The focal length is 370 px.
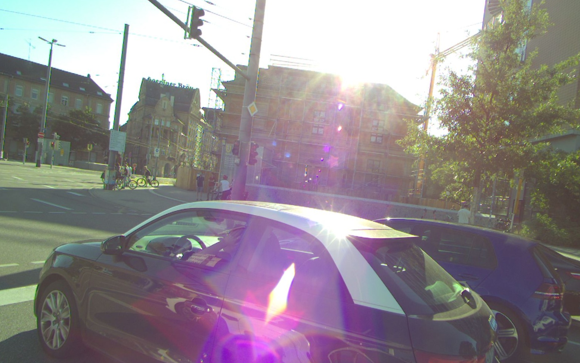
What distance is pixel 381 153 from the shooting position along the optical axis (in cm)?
3663

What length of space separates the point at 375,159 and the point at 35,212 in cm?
3138

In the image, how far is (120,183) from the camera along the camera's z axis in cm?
2578

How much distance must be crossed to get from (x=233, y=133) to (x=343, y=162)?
458 inches

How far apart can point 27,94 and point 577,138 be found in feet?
301

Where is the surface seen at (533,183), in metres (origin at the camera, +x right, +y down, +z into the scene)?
(17.24, 0.15, 25.22)

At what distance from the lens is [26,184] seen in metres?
21.0

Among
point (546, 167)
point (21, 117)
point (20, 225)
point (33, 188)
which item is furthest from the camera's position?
point (21, 117)

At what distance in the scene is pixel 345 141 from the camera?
3724 cm

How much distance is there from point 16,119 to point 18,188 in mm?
66338

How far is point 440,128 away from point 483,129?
102 cm

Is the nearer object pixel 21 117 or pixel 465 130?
pixel 465 130

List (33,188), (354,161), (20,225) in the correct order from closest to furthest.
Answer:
(20,225) → (33,188) → (354,161)

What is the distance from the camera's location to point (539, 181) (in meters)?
25.0

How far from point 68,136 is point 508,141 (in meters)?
82.3

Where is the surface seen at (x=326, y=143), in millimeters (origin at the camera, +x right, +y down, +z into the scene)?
(3833, -3672, 37418)

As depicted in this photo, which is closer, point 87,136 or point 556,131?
point 556,131

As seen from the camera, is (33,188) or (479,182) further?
(33,188)

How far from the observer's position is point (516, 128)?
27.0ft

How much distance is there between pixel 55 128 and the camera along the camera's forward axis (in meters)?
74.0

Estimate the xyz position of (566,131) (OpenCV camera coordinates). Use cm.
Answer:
(721, -126, 928)

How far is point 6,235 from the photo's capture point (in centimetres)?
753

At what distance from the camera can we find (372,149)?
3784cm
